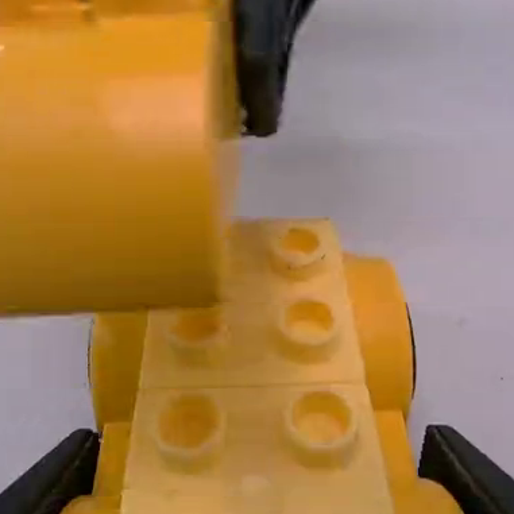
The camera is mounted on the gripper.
To line up with the orange block located at x=30, y=173, the gripper must shift left.
Going by the hand-eye camera, the hand must shift toward the orange block located at x=30, y=173 up.
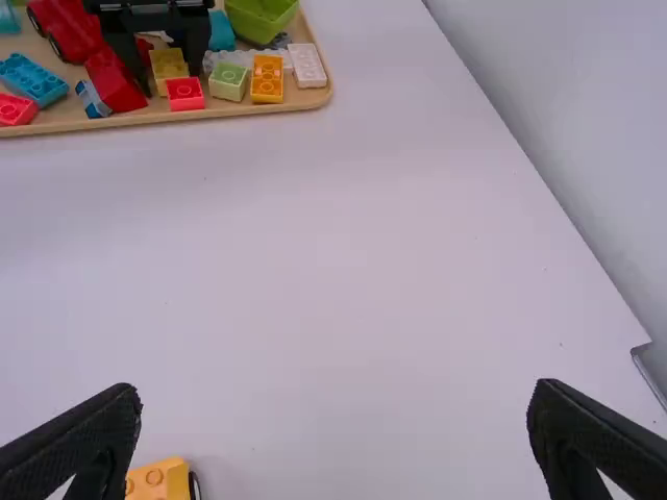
To line up with the white block located at x=307, y=65, the gripper must shift left.
Going by the hand-eye camera, the hand must shift toward the pale green block located at x=227, y=82 up.
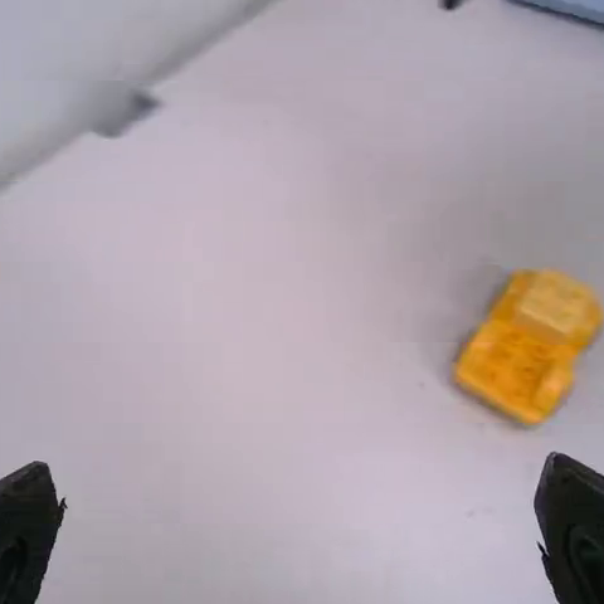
To line up with the vehicle located at x=524, y=345, the gripper must shift right.
